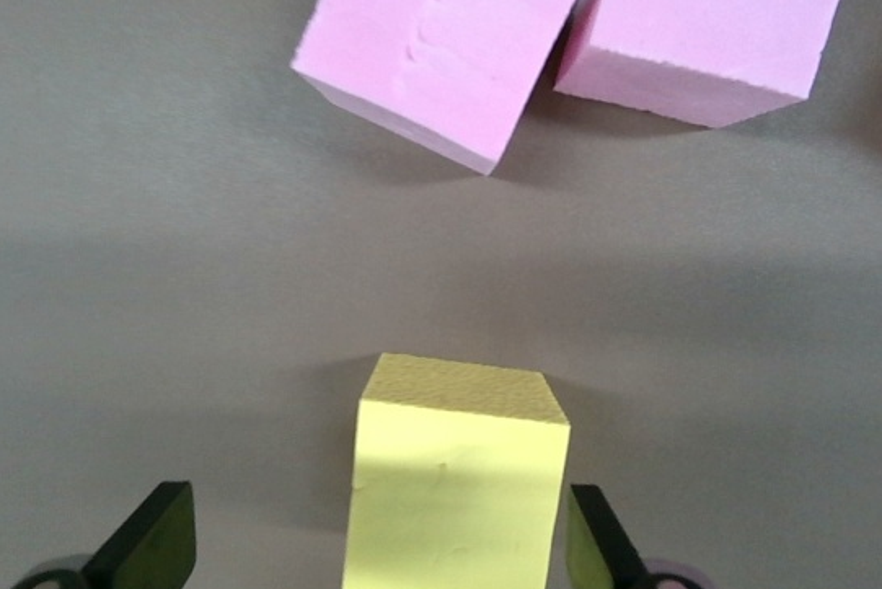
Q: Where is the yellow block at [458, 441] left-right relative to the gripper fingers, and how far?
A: Roughly 22 mm right.
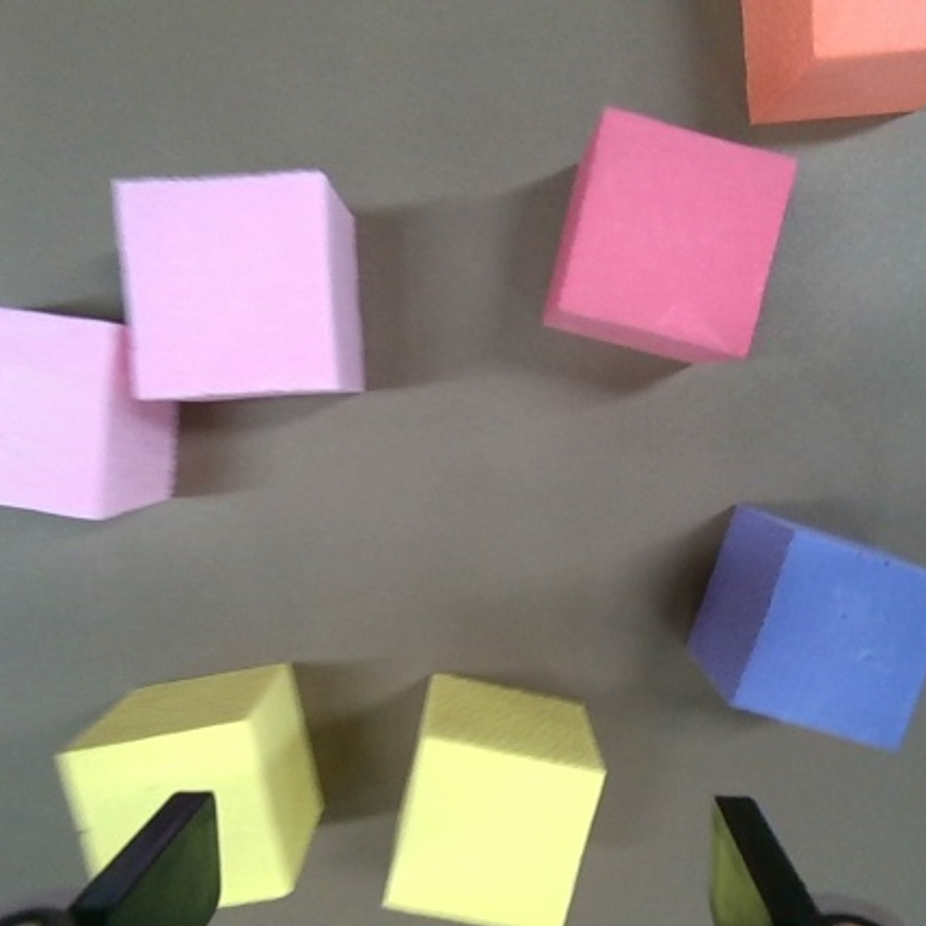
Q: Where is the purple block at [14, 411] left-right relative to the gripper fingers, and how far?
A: Roughly 139 mm left.
